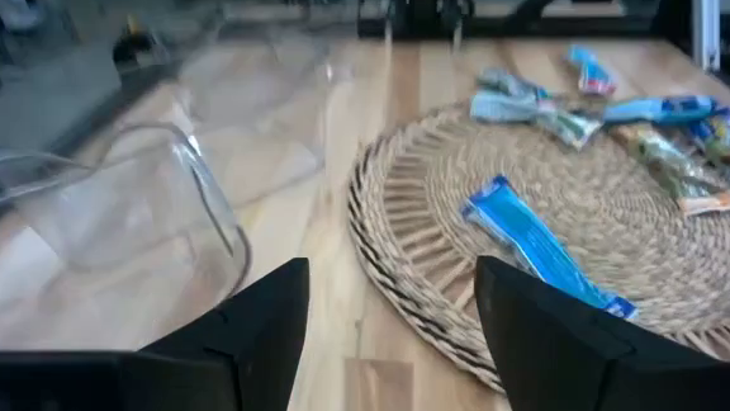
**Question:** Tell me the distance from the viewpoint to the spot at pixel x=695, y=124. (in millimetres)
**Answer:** 391mm

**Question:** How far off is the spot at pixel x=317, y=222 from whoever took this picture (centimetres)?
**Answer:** 32.7cm

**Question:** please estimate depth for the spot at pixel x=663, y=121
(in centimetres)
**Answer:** 39.6cm

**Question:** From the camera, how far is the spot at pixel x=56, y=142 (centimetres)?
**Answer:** 41.8cm

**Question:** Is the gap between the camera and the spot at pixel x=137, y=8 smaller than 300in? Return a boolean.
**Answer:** true

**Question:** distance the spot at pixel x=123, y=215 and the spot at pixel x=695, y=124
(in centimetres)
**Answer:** 52.6cm

